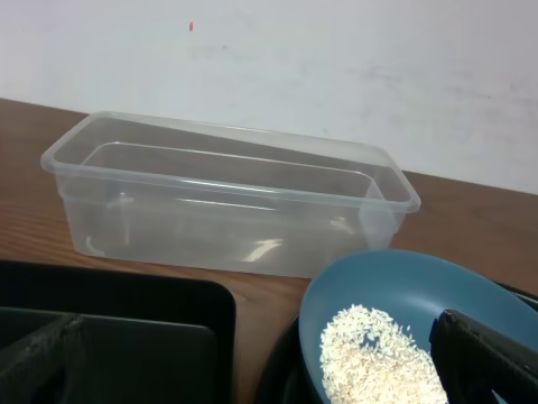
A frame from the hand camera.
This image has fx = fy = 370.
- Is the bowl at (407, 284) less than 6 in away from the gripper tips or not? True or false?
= false
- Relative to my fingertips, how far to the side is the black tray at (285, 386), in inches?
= 0.7 right
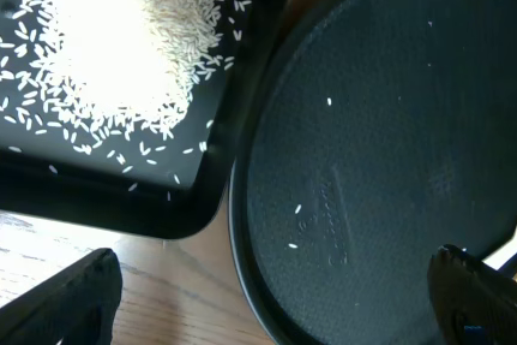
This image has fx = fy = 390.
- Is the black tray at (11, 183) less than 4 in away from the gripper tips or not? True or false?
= false
